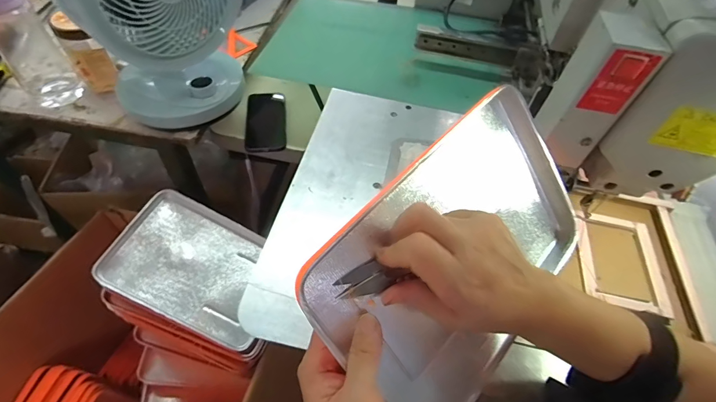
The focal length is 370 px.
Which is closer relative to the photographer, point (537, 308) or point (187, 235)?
point (537, 308)

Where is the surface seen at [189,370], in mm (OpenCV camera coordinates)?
(-340, 342, 755)

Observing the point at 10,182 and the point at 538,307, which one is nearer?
the point at 538,307

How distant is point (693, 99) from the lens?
0.949 ft

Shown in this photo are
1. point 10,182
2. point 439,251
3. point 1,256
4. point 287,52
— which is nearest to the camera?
point 439,251

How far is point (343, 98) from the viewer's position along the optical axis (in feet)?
1.866

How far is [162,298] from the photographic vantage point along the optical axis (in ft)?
1.877

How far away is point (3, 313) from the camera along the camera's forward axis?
25.30 inches

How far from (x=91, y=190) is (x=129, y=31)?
0.560 metres

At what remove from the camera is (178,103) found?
568 millimetres

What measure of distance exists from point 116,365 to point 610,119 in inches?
41.22

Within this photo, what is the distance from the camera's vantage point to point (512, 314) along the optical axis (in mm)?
260

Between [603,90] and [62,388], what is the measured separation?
37.13 inches

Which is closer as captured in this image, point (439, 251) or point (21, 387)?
point (439, 251)

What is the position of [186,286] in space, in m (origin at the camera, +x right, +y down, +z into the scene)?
(-0.273, 0.136, 0.596)

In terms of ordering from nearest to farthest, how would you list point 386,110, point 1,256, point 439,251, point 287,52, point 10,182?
point 439,251
point 386,110
point 287,52
point 10,182
point 1,256

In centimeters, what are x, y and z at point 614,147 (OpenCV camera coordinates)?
(23.2, -4.8, 33.8)

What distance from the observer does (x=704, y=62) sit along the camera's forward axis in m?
0.270

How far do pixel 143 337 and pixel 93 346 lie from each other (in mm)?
225

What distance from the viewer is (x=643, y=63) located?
0.277 metres

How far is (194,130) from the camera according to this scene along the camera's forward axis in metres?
0.581

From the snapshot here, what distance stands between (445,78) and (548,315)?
0.454 meters

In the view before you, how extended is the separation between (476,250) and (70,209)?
1.009 meters
